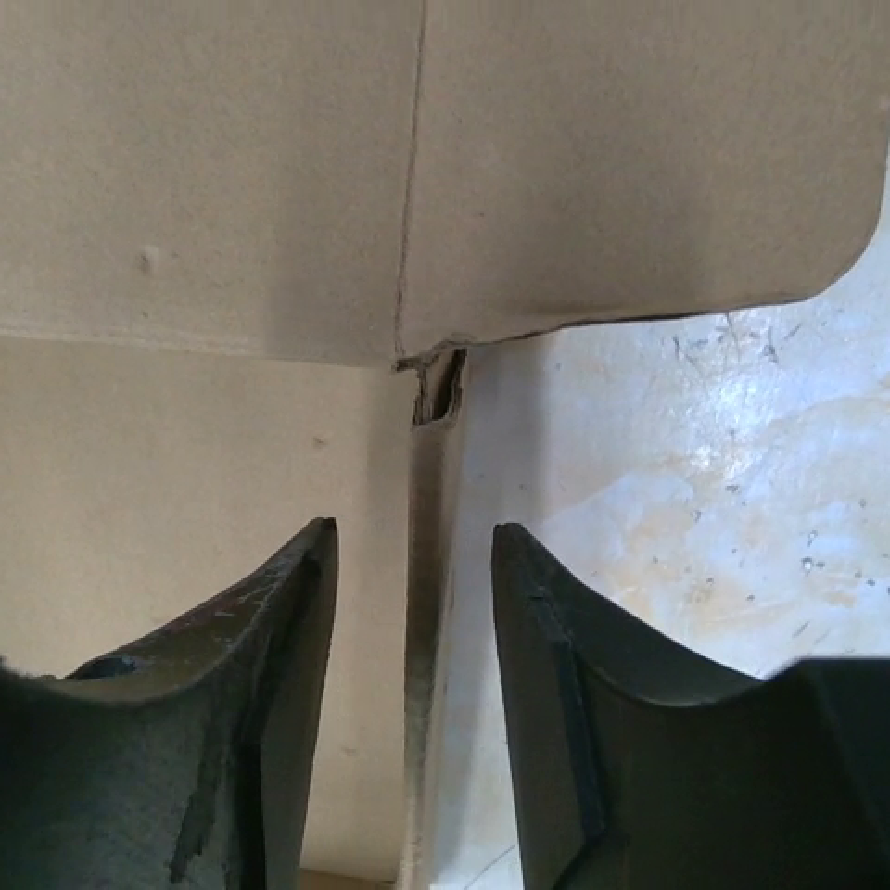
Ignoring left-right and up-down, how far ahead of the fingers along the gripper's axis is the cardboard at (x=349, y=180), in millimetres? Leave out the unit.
58
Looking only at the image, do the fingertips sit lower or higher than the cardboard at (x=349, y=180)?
Lower.
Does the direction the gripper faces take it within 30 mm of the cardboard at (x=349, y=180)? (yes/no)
No.
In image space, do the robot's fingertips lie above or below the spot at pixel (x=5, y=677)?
Above.
